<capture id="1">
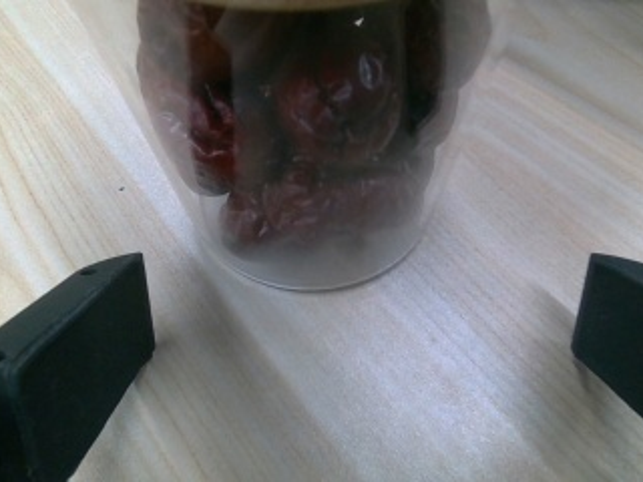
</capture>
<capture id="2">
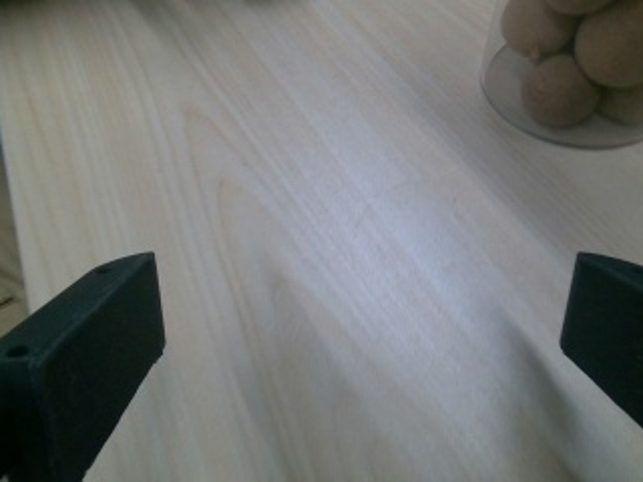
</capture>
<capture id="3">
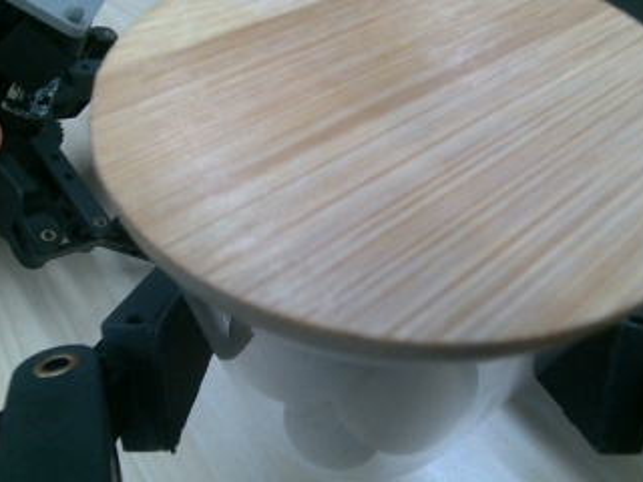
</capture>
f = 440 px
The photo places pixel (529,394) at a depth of 7.6 inches.
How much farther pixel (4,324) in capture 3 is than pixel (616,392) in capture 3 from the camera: 5.6 inches.
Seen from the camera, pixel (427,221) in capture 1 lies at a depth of 6.1 inches.
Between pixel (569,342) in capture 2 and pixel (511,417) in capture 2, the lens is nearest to pixel (569,342) in capture 2.
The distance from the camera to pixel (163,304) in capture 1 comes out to 5.7 inches.
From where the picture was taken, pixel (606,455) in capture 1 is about 4.8 inches away.
